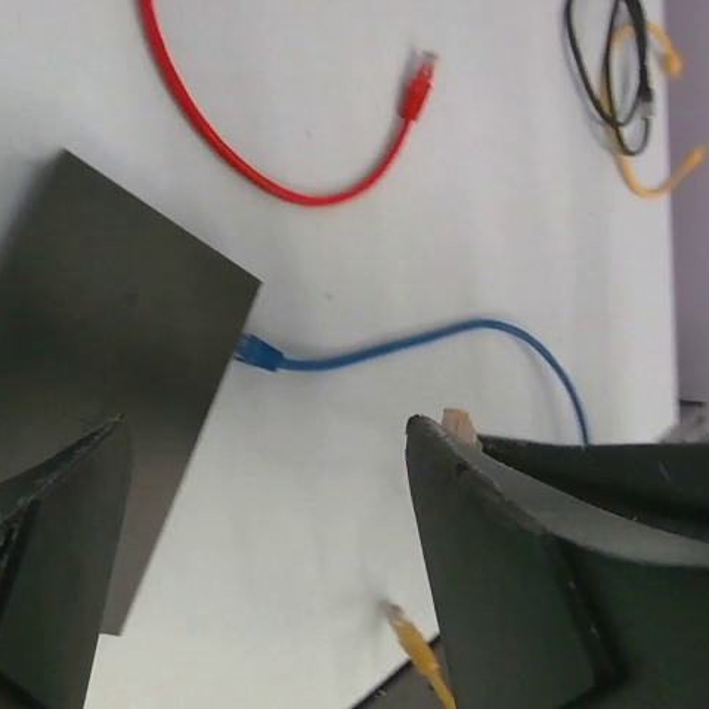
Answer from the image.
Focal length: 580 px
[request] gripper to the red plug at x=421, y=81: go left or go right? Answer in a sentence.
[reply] The red plug at x=421, y=81 is positioned to the gripper's right.
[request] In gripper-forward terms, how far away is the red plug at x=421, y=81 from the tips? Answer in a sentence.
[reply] Counting only the direction the gripper points, the red plug at x=421, y=81 is ahead of the jaw tips by 26.4 centimetres.
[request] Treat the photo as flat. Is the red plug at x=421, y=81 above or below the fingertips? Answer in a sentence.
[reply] The red plug at x=421, y=81 appears above the fingertips in the photo.
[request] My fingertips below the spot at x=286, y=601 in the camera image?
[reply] No.
